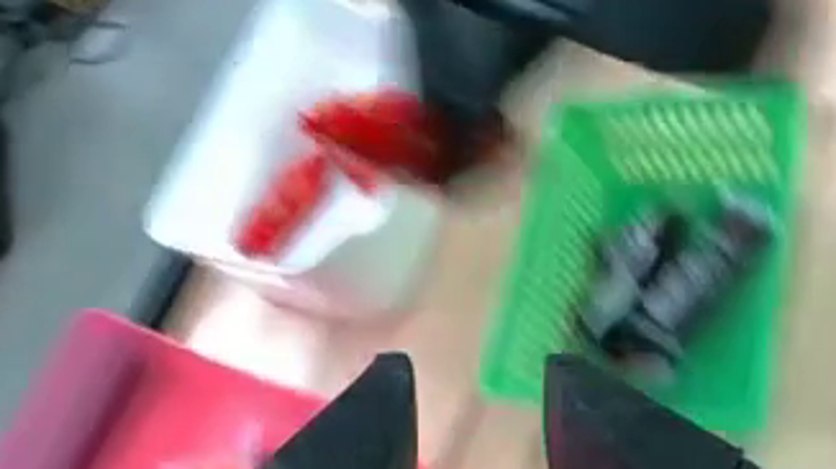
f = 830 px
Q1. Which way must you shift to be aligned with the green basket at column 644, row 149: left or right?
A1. Right, no doubt.

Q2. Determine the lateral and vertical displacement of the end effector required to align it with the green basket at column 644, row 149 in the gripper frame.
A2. The gripper should go 10.4 cm right and 3.9 cm down.

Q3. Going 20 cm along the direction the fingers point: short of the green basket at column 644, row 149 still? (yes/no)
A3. Yes

